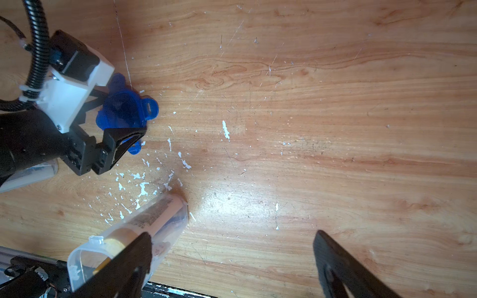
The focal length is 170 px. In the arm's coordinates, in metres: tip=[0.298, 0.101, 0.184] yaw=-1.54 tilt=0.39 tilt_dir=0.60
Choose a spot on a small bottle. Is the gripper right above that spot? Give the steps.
Small bottle: at (159, 218)
Spot straight below the gripper: (258, 165)
Error right in the image ≈ -0.131 m
Error up in the image ≈ -0.066 m
Image right, in the arm's axes = (cos(yaw), sin(yaw)) = (cos(-1.54), sin(-1.54)) = (0.031, -1.000)
Image up, in the arm's axes = (-sin(yaw), cos(yaw)) = (1.000, 0.031)
Move = error right * image right + error up * image up = -0.131 * (0.031, -1.000) + (-0.066) * (1.000, 0.031) = (-0.070, 0.129) m
Target = tip + move = (0.298, 0.101) + (-0.070, 0.129) = (0.228, 0.230) m
Distance to move = sqrt((-0.070)^2 + 0.129^2) = 0.147 m
Lined up (within 0.02 m)? 0.147 >= 0.02, so no
